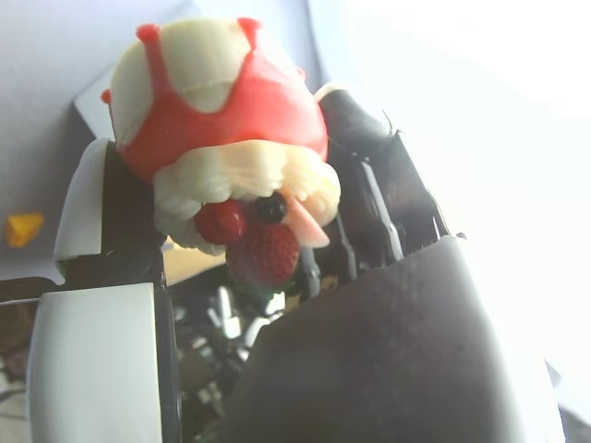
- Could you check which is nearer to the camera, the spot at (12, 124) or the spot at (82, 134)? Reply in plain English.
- The spot at (12, 124) is closer to the camera.
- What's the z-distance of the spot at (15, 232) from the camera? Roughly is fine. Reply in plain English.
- 33 centimeters.
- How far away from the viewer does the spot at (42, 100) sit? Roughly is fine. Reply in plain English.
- It's 25 centimeters away.
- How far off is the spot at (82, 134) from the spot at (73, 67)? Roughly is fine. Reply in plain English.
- 8 centimeters or so.
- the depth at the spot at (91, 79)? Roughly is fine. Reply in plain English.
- 26 centimeters or so.
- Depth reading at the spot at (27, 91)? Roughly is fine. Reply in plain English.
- Approximately 24 centimeters.
